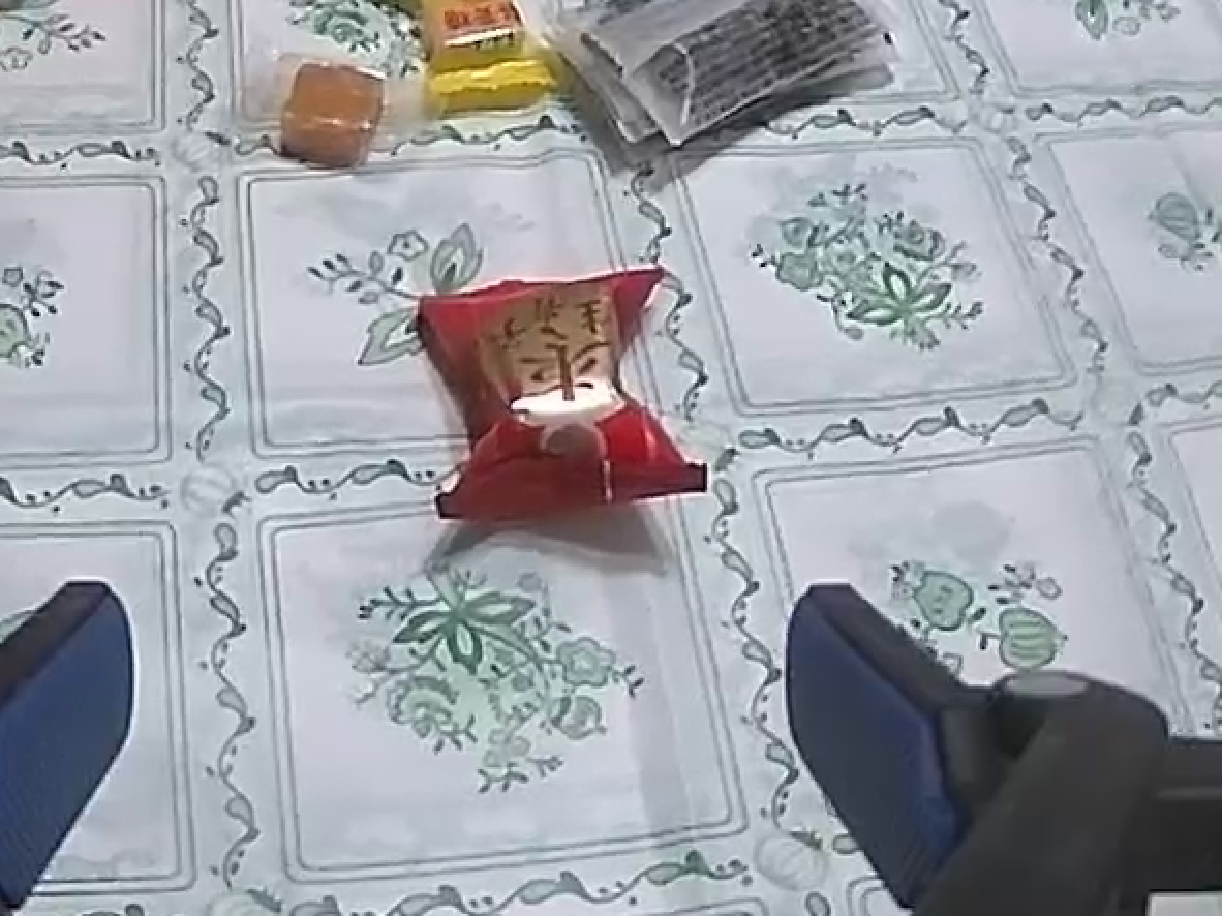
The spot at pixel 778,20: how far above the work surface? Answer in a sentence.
Relative to the work surface, the height of the spot at pixel 778,20 is 1.9 centimeters.
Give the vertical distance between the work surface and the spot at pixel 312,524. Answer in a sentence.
The spot at pixel 312,524 is 0.0 centimeters above the work surface.
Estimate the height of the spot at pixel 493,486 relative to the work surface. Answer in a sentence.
Relative to the work surface, the height of the spot at pixel 493,486 is 1.7 centimeters.
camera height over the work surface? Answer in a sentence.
The lens's height over the work surface is 27.3 centimeters.
